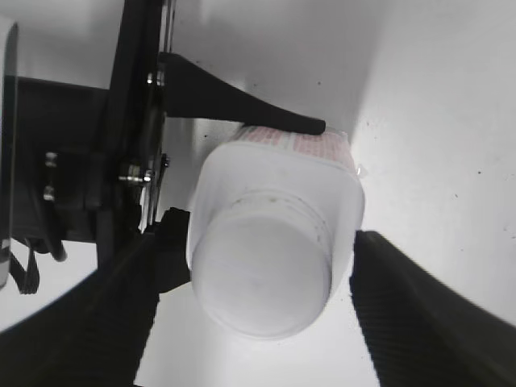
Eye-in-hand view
(1) How much up-down offset separates the bottle from the TCP's approach line in the tool frame?
Solution: 0.8 inches up
(2) How far does the bottle lie from the point of view of this shot?
Solution: 4.5 inches
